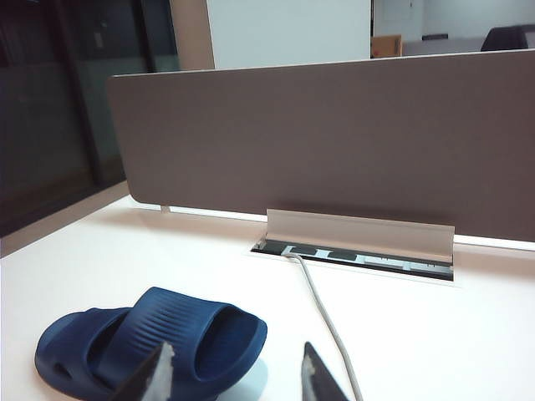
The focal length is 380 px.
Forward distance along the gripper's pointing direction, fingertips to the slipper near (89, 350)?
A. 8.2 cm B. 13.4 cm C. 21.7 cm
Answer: C. 21.7 cm
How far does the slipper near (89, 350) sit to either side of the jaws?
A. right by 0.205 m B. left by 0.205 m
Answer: B. left by 0.205 m
